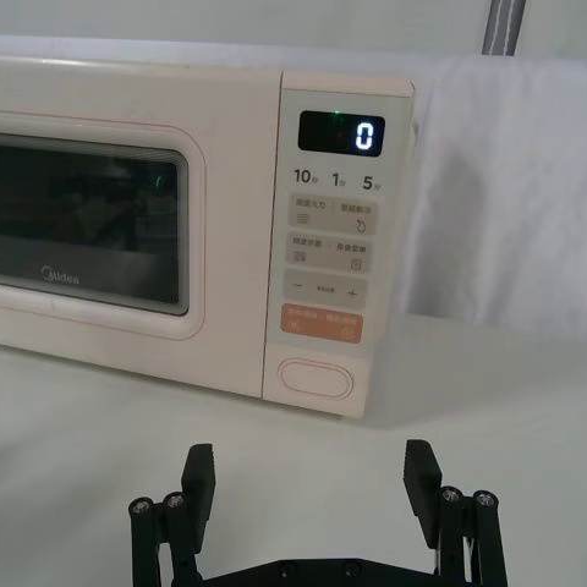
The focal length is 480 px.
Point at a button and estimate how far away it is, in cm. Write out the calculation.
Pixel: (302, 376)
Endpoints: (278, 370), (352, 385)
Size in pixels = sqrt((352 - 278)^2 + (385 - 370)^2) = 76 px
Physical size: about 5.7 cm
Distance from the camera = focal length * physical size / size in pixels = 480 * 5.7 / 76 = 36.0 cm
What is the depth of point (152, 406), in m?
0.39
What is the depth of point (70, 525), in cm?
28.0
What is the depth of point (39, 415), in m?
0.37
